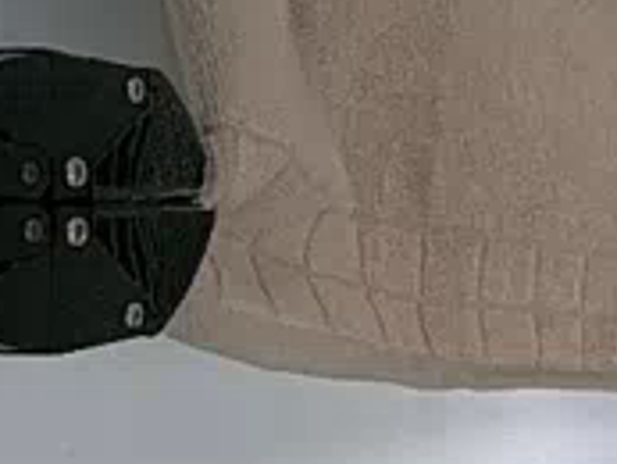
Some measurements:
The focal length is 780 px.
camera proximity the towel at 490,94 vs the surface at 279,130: The surface at 279,130.
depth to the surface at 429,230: 0.325 meters.
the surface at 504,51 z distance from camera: 0.340 meters.
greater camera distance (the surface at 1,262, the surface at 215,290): The surface at 215,290.
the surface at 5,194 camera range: 0.155 meters.
